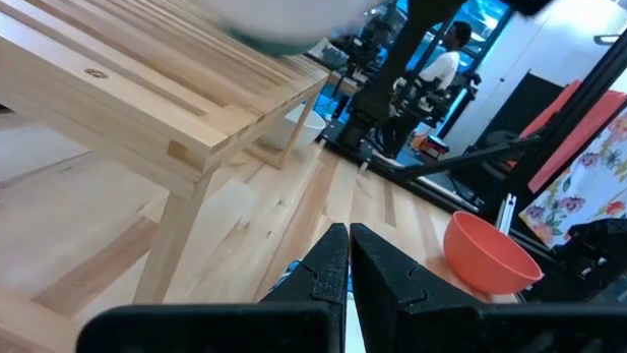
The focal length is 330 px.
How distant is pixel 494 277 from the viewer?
467 mm

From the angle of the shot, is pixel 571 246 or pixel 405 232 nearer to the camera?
pixel 405 232

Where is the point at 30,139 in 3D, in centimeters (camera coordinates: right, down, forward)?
(-28.5, -3.7, 33.3)

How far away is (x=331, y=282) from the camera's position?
66 mm

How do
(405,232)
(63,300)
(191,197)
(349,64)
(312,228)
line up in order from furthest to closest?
1. (349,64)
2. (405,232)
3. (312,228)
4. (63,300)
5. (191,197)

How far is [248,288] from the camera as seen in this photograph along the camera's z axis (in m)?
0.308

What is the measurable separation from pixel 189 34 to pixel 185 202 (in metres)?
0.188

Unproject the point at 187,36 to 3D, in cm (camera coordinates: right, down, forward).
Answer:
(-10.0, -11.1, 26.1)

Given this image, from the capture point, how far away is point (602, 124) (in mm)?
3471

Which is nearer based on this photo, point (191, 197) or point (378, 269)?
point (378, 269)

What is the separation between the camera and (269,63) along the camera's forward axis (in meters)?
0.331

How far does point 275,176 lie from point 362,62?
1.927 m

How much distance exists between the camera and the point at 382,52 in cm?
223.8

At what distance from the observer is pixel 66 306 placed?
0.219 meters

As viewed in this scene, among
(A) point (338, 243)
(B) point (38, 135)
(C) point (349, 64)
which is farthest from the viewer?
(C) point (349, 64)

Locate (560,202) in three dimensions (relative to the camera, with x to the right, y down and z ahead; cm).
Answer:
(271.8, 29.1, 354.0)

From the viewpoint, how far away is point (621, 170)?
10.233 ft

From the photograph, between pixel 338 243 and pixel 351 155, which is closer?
pixel 338 243

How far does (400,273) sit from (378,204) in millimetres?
569

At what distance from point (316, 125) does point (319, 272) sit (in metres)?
0.592

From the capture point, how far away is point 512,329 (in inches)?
1.37

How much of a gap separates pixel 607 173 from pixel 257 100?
424.7 centimetres

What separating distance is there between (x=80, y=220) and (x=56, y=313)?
92mm
